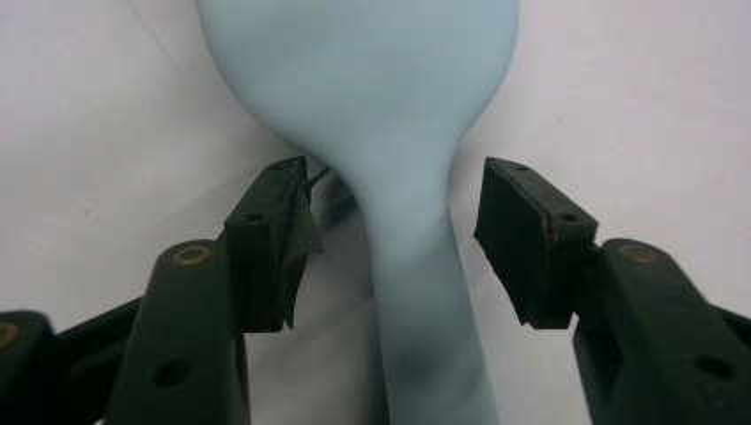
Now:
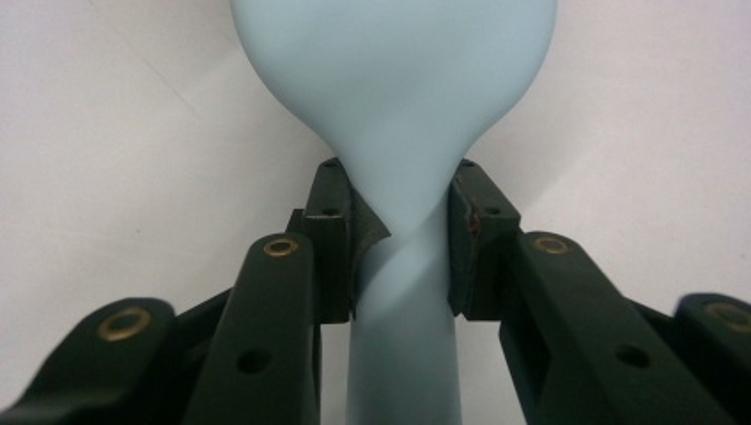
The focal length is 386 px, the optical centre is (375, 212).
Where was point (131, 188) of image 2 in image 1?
[82, 156]
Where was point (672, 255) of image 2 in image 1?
hidden
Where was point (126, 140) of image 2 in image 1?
[79, 90]
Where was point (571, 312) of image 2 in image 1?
on the gripper
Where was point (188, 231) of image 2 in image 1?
[155, 221]
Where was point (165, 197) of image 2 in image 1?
[128, 174]
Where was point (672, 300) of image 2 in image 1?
hidden
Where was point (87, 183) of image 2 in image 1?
[17, 139]
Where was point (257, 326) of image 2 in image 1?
on the gripper
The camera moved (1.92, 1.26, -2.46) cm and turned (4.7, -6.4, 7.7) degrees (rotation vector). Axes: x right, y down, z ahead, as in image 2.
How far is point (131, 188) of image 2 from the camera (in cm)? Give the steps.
In image 1: (82, 156)
Lens distortion: small
Without the rotation = (82, 156) rotated by (-4.7, 6.4, -7.7) degrees = (144, 225)
Disparity in y = 225 − 188 = 37 px
Pixels from centre = 225 − 212 = 13 px
Depth = (focal length × move down − pixels from centre × move ahead) / disparity = (386 × 1.26 − 13 × (-2.46)) / 37 = (486.36 − (-31.98)) / 37 = 518.34 / 37 = 14.0 cm
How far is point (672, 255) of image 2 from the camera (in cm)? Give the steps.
In image 1: hidden, so can't triangulate
Depth by eye ≈ 13.3 cm
